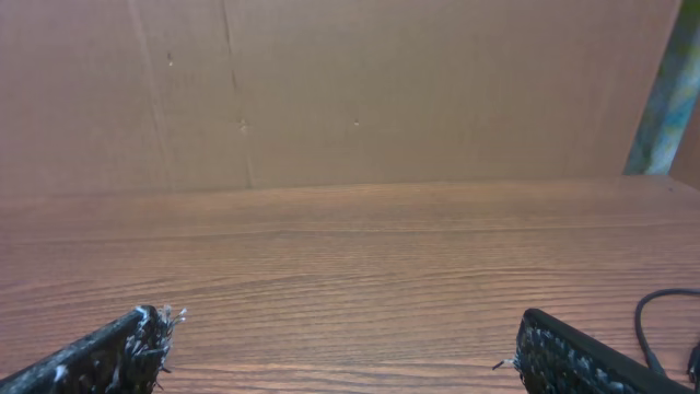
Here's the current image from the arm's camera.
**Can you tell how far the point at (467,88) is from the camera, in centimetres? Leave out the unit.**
57.0

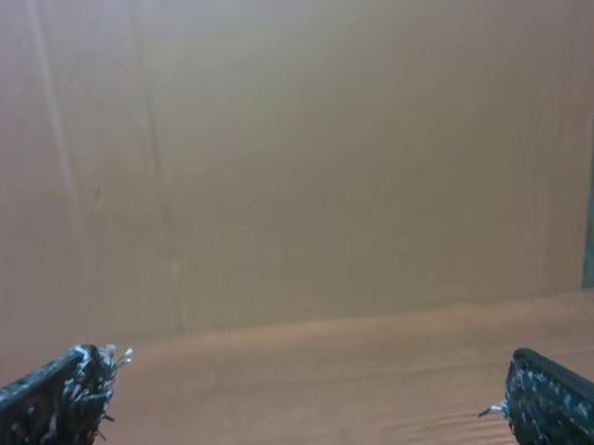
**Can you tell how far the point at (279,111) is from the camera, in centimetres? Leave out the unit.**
58.9

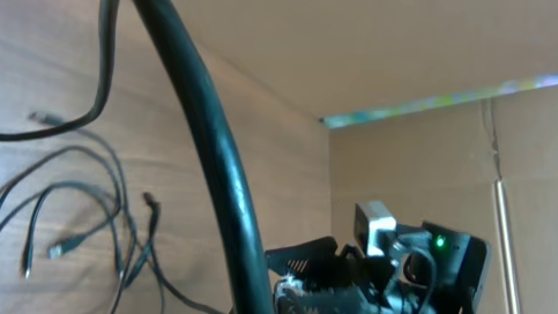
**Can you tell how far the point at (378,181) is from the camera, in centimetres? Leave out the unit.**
106.3

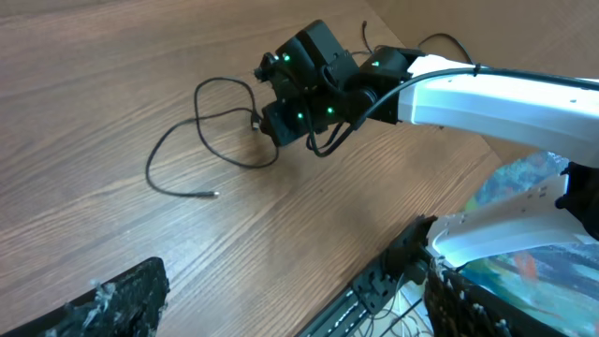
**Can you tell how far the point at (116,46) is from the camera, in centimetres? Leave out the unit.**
59.5

